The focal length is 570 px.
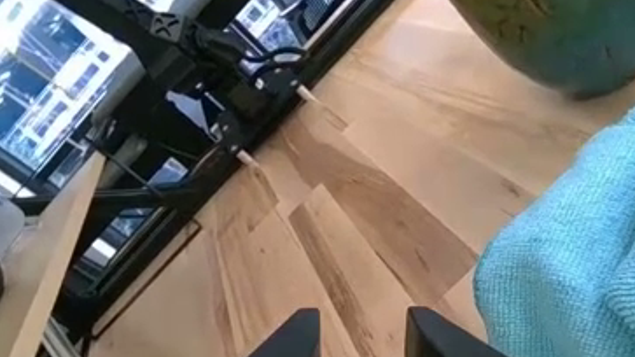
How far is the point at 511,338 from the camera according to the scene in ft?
0.67

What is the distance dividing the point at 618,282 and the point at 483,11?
0.16 meters

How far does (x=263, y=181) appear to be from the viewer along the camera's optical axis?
2.058 ft

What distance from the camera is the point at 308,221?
48.3 cm

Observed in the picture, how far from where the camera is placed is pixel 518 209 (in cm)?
30.8

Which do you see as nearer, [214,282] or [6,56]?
[214,282]

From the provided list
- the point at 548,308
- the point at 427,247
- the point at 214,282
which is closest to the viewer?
the point at 548,308

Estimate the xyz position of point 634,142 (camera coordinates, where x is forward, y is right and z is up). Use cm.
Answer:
(21.9, 12.1, 1.3)

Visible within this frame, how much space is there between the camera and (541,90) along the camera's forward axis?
365mm

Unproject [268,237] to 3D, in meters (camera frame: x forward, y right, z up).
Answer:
(0.521, -0.045, -0.054)

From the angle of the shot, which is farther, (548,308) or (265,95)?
(265,95)

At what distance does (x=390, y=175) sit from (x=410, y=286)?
0.12 metres

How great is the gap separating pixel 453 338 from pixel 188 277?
54.6 centimetres

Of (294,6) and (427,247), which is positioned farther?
(294,6)

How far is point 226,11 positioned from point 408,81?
57.1 centimetres

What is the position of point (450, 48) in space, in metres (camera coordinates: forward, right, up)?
(0.506, 0.115, 0.112)

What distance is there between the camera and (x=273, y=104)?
2.322 ft

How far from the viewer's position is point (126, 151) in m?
1.04

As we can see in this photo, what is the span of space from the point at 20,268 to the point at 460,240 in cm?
35.0

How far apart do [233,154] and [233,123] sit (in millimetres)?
42

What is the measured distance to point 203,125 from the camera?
41.87 inches

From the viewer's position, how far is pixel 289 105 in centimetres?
72.4

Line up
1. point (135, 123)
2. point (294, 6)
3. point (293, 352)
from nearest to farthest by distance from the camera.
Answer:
point (293, 352) → point (135, 123) → point (294, 6)
